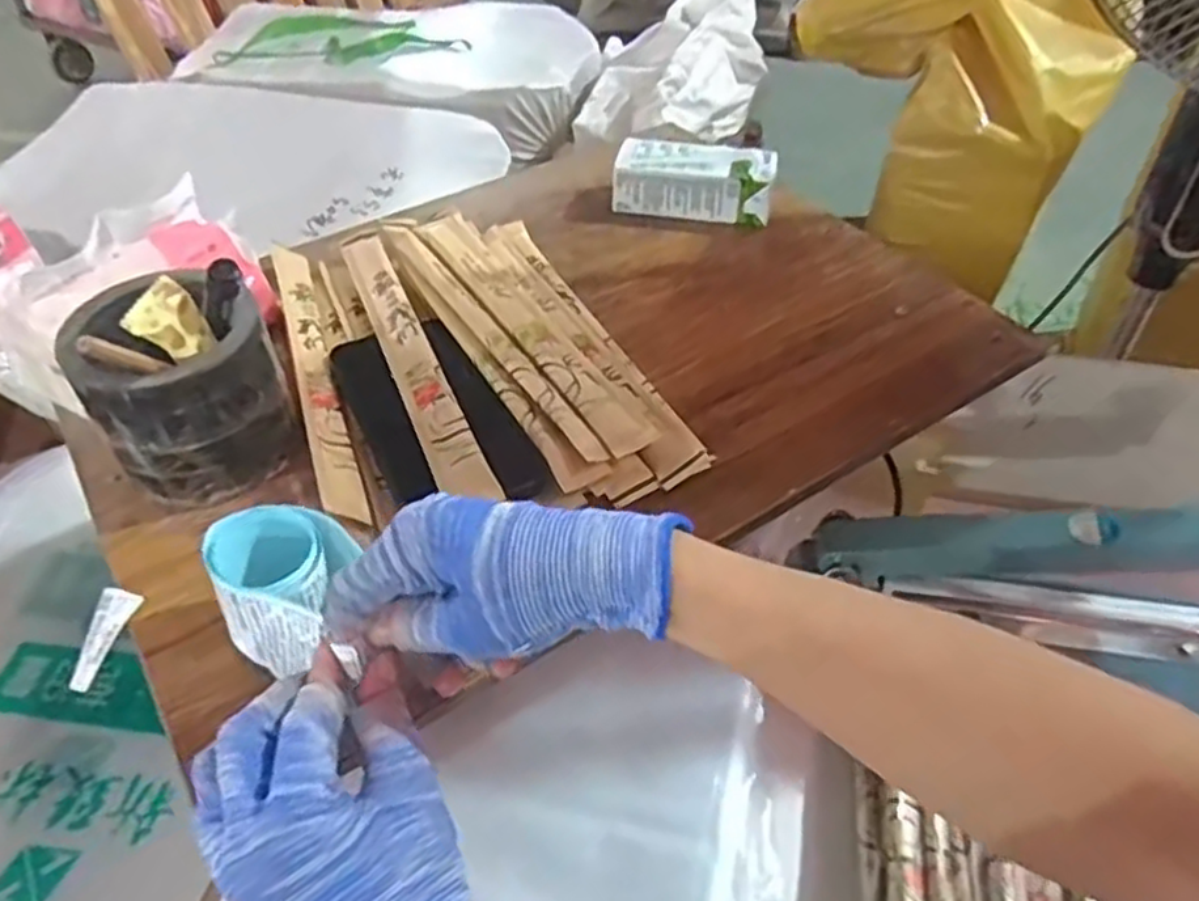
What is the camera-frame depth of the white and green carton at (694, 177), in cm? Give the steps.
Edges: (612, 175), (772, 188)
True size across the line of sight ≈ 12.4 cm
Apparent size = sqrt((772 - 612)^2 + (188 - 175)^2) = 161 px
Focal length ≈ 850 px
Depth = focal length * true size / apparent size = 850 * 12.4 / 161 = 65.5 cm
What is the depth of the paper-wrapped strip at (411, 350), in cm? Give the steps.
Edges: (348, 241), (473, 494)
True size across the line of sight ≈ 17.4 cm
Apparent size = sqrt((473 - 348)^2 + (494 - 241)^2) = 282 px
Depth = focal length * true size / apparent size = 850 * 17.4 / 282 = 52.4 cm
